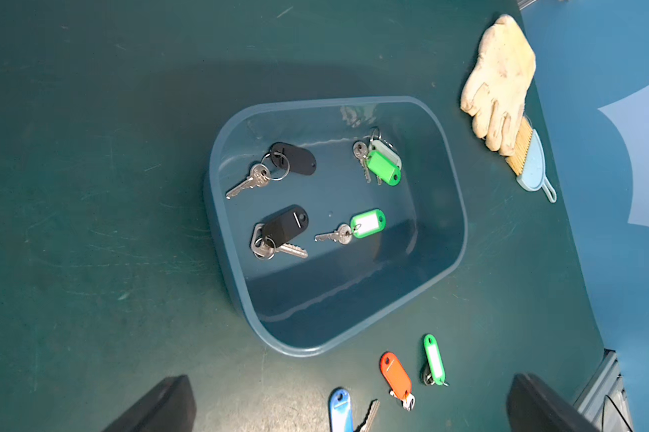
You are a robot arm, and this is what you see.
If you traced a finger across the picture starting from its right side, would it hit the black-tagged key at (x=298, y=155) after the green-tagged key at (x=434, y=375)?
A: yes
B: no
A

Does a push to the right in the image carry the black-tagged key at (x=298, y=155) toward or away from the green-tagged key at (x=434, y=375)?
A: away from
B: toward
B

